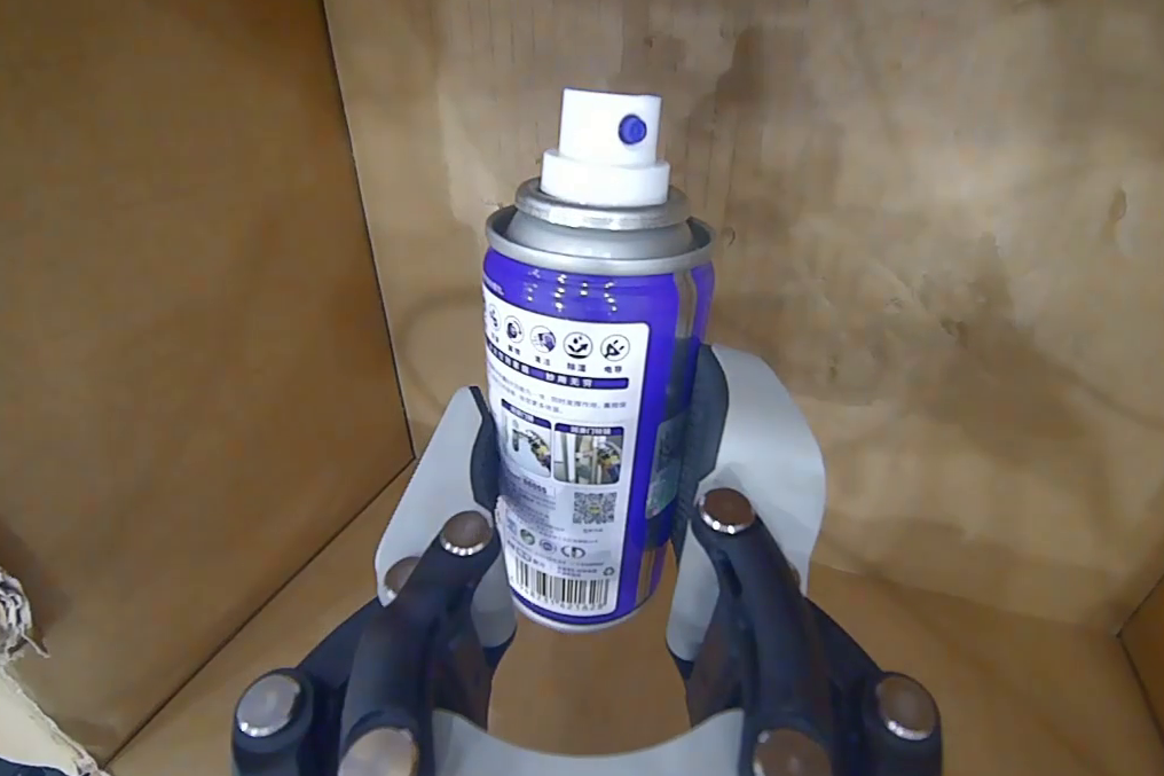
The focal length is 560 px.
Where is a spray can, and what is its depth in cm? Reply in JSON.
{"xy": [596, 272], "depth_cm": 8.9}
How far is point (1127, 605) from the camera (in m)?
0.177
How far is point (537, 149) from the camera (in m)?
0.171
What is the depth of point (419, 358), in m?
0.234
